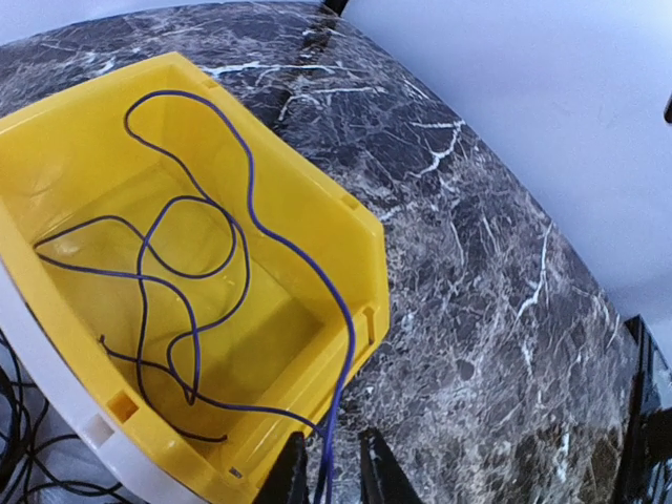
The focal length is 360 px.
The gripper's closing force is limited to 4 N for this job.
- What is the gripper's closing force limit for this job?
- 4 N
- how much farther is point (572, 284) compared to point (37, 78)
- 150 mm
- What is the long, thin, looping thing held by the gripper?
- A cable or cord
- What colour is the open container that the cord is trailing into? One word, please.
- Yellow
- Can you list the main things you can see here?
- Bin, looped cable, marbled surface, black cables, gripper tips
